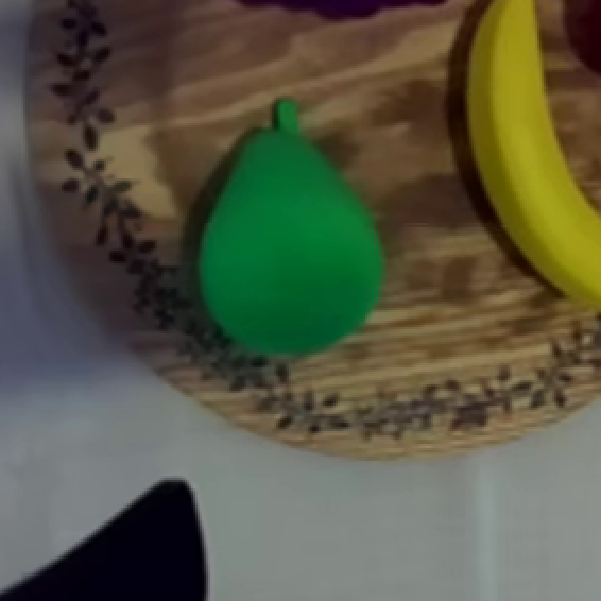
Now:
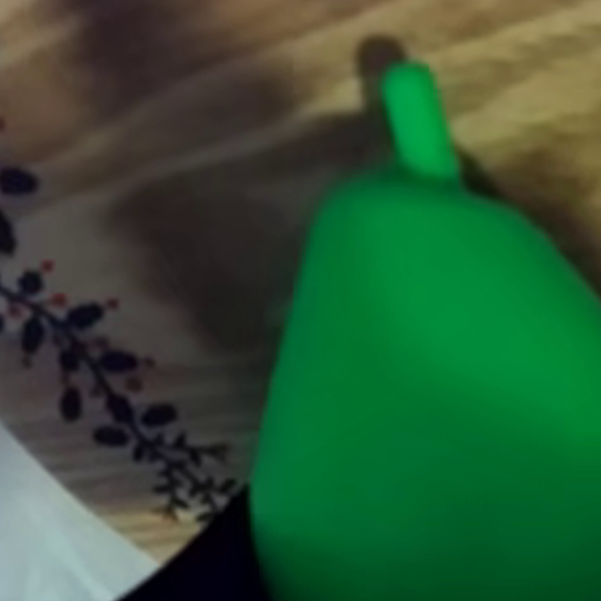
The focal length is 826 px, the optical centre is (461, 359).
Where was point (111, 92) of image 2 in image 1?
[159, 83]
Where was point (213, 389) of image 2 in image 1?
[173, 237]
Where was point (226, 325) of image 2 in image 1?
[187, 202]
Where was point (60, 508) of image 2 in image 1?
[66, 314]
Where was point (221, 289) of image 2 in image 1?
[189, 183]
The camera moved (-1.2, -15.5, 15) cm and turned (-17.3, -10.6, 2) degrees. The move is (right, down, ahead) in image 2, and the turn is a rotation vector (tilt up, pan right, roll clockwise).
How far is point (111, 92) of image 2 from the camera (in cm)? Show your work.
Match in image 1: (159, 83)
Lens distortion: too large to triangulate
Estimated depth: about 13.6 cm
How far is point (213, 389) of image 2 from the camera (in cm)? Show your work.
Match in image 1: (173, 237)
Lens distortion: too large to triangulate
Estimated depth: about 17.1 cm
